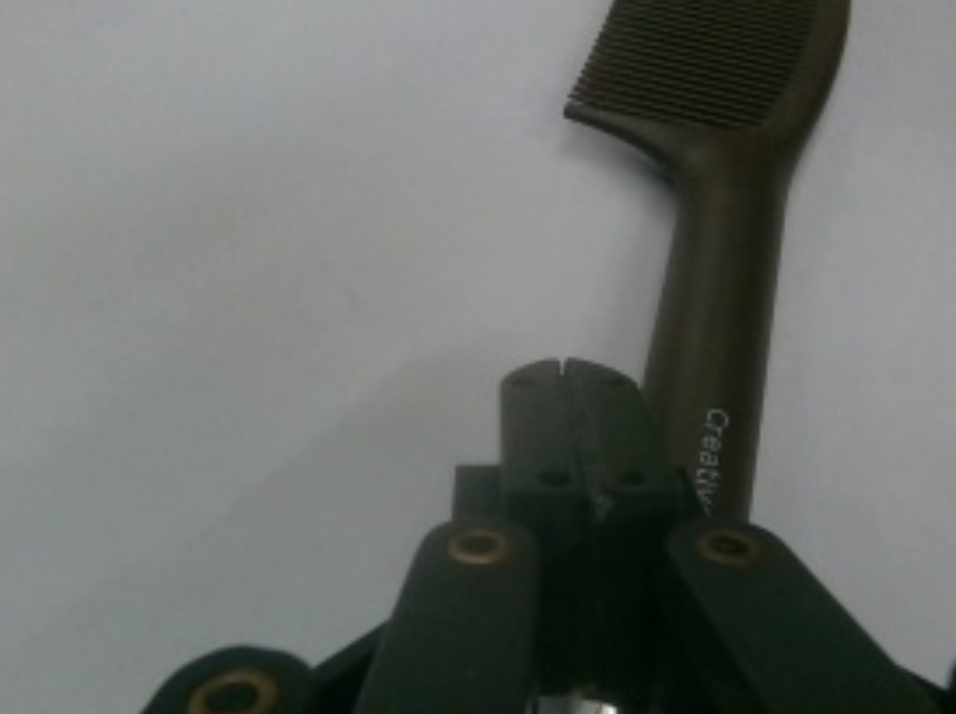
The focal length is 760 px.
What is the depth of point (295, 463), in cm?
12.3
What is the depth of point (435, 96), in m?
0.16
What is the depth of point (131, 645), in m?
0.11
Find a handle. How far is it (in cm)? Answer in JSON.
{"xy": [712, 337], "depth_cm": 12.3}
